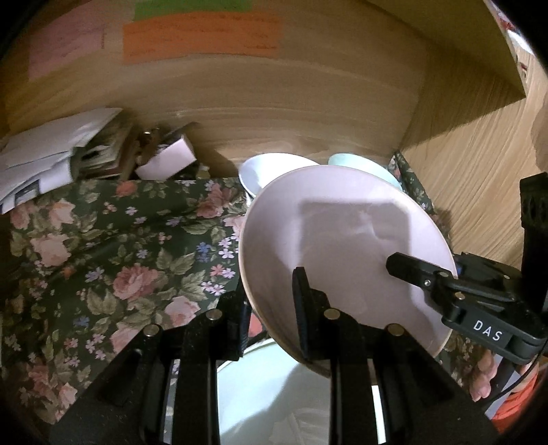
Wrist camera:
Compute the depth of the surface at <377, 331> in camera coordinates. Answer: 69 millimetres
Depth estimate for the surface at <220, 266>, please. Answer: 229 millimetres
Distance from camera to the surface at <141, 277>: does it exceed 100 millimetres? Answer: yes
how far is it the surface at <242, 112> to the surface at <377, 331> Answer: 300 millimetres
What depth does the camera see the surface at <220, 292> at? Answer: 209 millimetres
